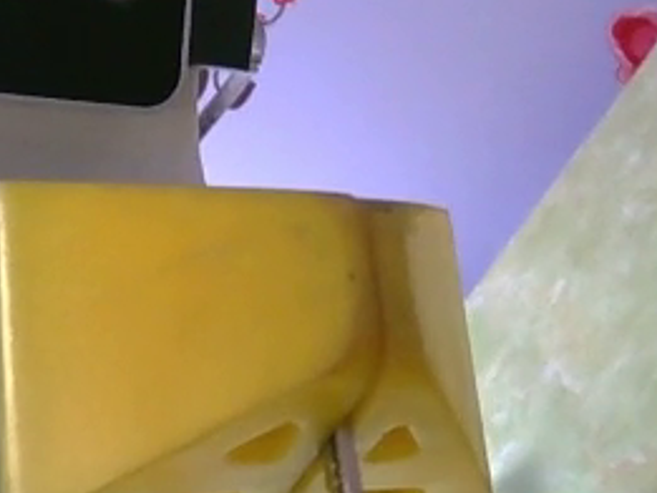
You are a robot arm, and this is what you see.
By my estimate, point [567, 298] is 0.529 metres from the camera.
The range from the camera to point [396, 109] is 0.684 metres.
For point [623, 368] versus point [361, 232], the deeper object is point [623, 368].
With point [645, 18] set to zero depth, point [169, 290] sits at -0.612 metres.
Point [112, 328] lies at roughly 0.078 metres from the camera.
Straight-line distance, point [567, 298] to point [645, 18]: 0.262 metres.
